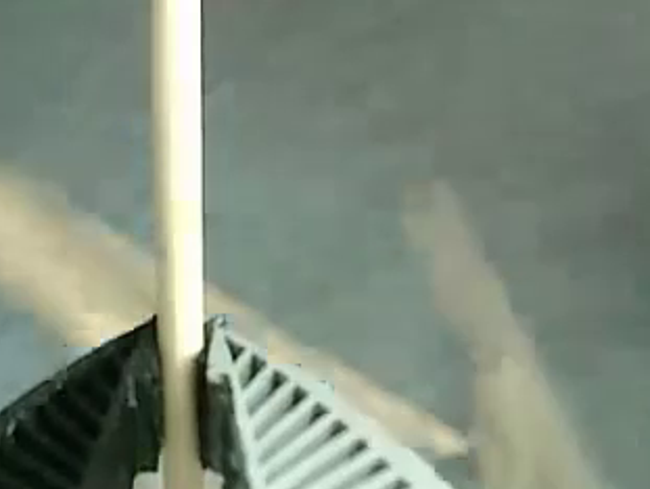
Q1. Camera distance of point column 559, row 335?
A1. About 27.8 cm.

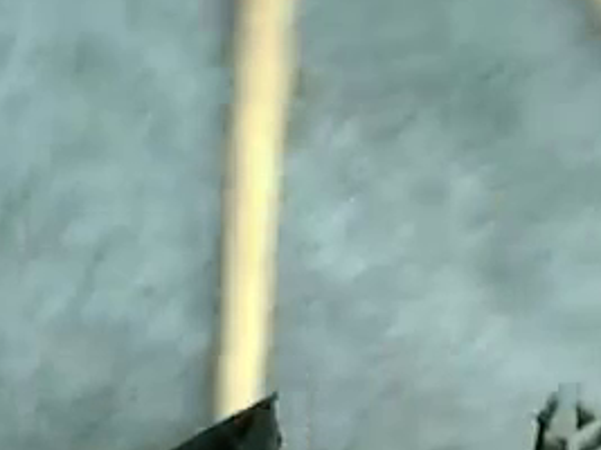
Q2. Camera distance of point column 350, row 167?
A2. About 12.7 cm.

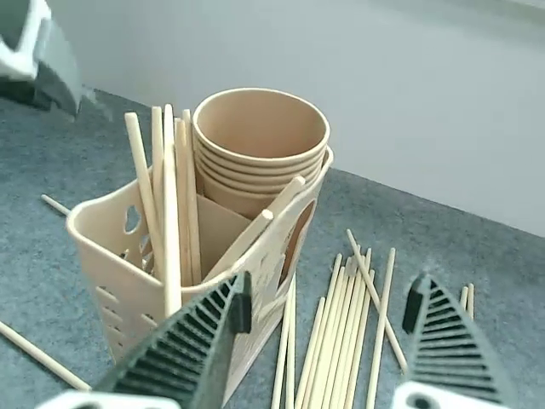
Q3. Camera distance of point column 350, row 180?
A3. About 49.7 cm.

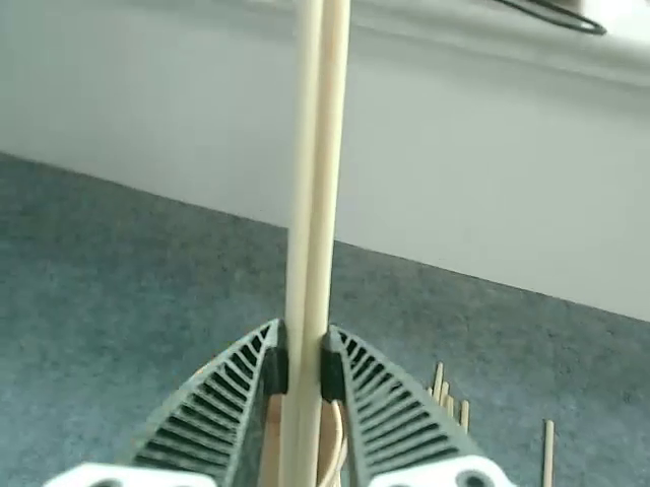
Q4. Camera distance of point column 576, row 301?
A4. About 48.8 cm.

